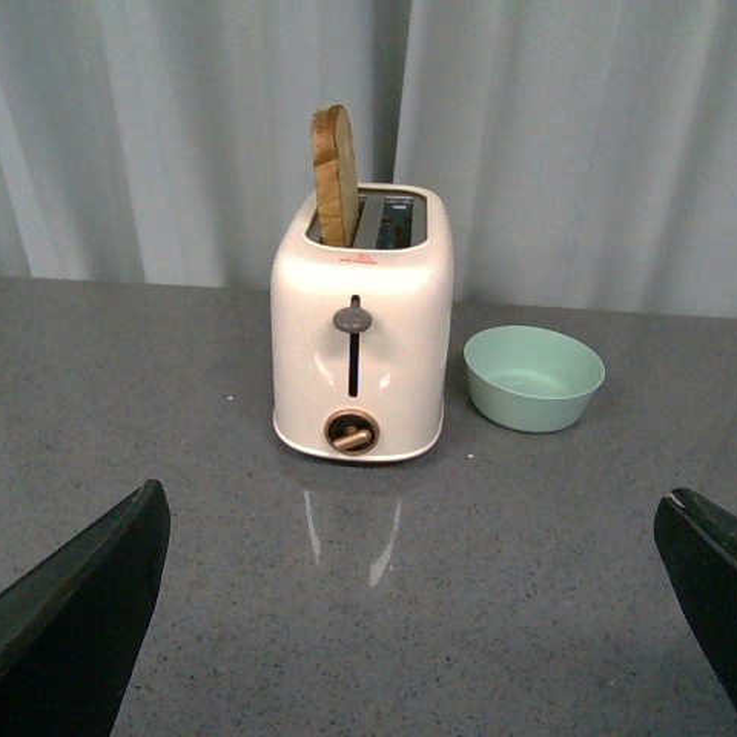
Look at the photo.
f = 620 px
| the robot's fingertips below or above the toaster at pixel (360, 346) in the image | below |
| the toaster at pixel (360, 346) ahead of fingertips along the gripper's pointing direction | 27.6 cm |
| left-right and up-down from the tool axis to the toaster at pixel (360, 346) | left by 0.4 cm, down by 11.2 cm |
